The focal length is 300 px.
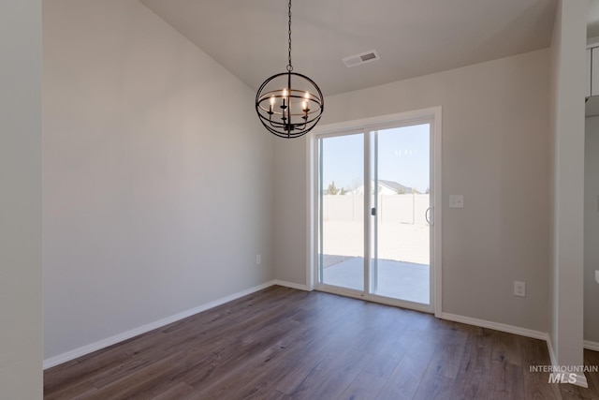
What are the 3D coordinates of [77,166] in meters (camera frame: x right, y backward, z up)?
(-1.82, -2.49, 0.28)

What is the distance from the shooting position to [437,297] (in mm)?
3230

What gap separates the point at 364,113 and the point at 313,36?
3.71 ft

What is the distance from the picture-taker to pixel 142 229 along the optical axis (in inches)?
116

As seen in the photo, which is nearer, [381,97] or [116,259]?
[116,259]

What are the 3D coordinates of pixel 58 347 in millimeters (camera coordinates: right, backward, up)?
(-1898, -2389, -1157)

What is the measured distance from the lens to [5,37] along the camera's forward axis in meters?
0.59

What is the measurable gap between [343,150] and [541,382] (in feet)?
9.63

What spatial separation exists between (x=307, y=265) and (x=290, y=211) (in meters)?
0.80

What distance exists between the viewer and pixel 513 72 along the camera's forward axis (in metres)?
2.84

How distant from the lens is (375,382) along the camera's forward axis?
2.12 metres

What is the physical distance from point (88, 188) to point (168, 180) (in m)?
0.75

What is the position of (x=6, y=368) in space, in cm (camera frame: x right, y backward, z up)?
(-57, -59, -33)

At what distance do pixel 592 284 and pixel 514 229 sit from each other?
2.27 ft

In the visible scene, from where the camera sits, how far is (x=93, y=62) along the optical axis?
257cm

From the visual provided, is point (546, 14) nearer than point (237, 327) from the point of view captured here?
Yes

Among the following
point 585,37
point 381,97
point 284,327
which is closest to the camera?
point 585,37

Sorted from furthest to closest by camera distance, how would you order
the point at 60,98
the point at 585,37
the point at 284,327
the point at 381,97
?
the point at 381,97, the point at 284,327, the point at 60,98, the point at 585,37

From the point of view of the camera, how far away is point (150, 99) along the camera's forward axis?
2998 millimetres

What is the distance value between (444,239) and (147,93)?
336cm

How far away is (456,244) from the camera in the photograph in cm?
314

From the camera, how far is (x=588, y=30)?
7.98 feet

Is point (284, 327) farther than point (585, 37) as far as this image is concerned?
Yes
